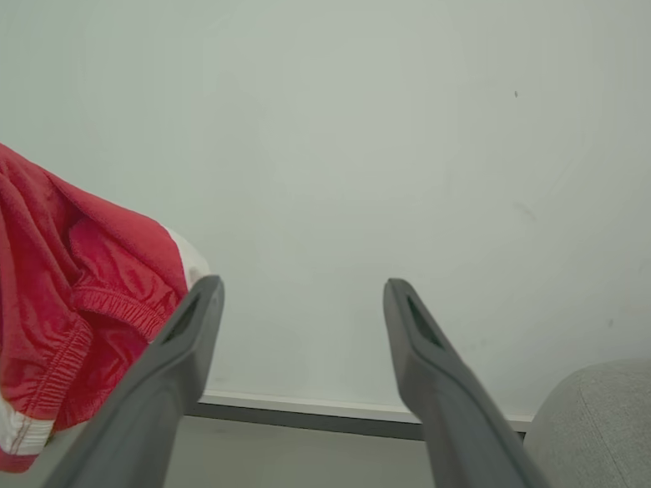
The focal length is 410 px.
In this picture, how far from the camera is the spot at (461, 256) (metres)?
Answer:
0.640 m
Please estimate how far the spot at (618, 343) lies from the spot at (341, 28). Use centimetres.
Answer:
62.4 cm
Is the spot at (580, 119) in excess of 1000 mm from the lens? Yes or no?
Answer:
No
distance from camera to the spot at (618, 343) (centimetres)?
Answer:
62.8 cm
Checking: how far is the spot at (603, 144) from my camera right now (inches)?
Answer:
21.7 in
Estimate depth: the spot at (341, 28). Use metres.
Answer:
0.576 m
